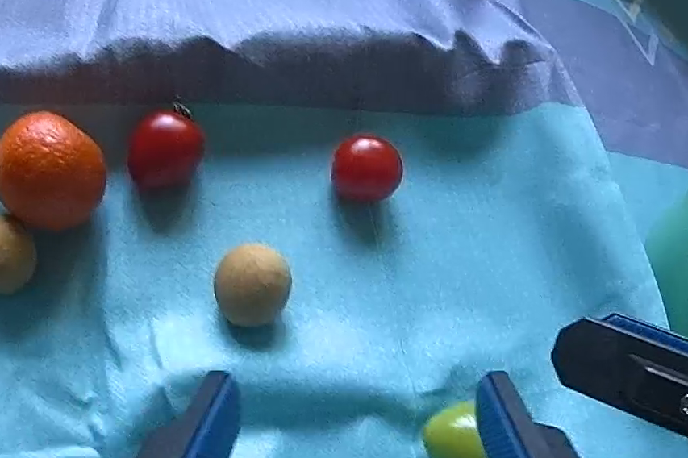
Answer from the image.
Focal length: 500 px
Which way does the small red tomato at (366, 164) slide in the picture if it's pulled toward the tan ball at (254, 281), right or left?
Left.
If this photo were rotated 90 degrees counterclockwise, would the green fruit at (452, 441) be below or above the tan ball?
Above.
